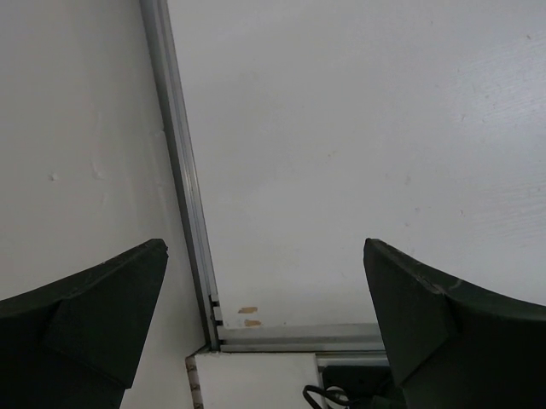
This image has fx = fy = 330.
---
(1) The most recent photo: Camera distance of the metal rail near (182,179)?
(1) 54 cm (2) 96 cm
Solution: 1
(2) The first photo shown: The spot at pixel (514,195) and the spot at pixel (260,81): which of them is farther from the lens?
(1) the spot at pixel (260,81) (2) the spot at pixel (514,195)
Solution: 1
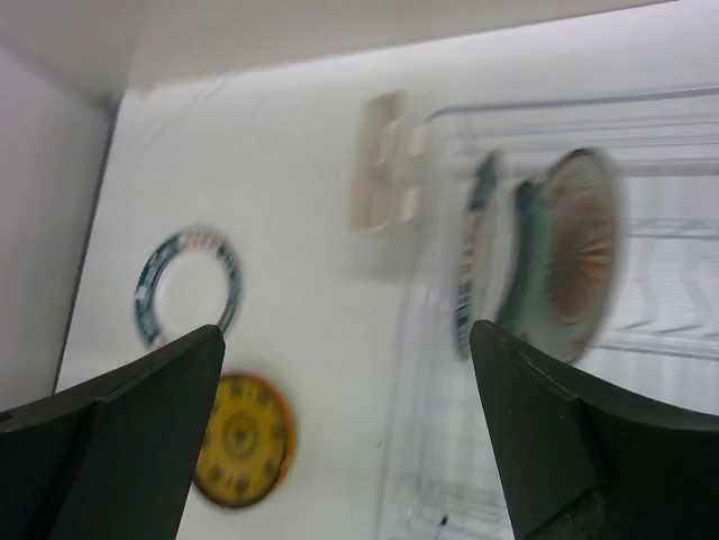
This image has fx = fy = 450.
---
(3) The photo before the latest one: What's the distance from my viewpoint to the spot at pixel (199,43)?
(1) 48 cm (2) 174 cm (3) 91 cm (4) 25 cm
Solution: 1
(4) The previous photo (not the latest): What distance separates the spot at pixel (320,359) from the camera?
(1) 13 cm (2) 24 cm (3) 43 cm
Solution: 3
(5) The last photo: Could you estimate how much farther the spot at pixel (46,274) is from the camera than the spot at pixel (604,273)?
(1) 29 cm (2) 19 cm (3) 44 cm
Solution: 3
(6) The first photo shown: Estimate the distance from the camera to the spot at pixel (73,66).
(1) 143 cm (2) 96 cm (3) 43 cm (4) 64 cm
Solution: 3
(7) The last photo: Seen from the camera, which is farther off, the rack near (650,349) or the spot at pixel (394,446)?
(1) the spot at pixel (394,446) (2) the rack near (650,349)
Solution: 1
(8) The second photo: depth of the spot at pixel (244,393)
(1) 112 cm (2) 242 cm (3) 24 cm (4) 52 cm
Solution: 4
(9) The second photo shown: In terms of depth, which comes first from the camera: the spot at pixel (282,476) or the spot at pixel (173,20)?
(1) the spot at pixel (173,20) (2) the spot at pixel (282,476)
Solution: 2
